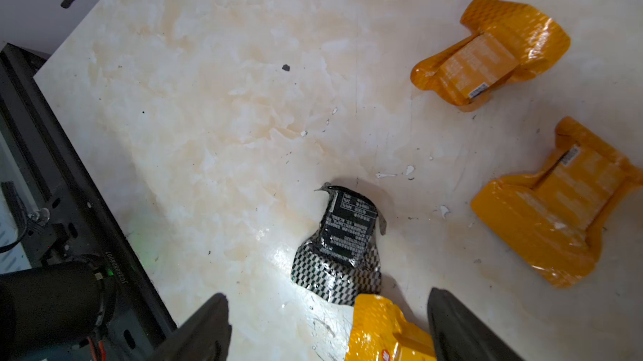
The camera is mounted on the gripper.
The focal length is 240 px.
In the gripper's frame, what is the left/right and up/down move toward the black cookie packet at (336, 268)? 0.004 m to the right, 0.048 m down
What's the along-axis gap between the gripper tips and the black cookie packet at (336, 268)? 0.060 m
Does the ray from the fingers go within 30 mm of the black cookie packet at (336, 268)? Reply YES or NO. NO
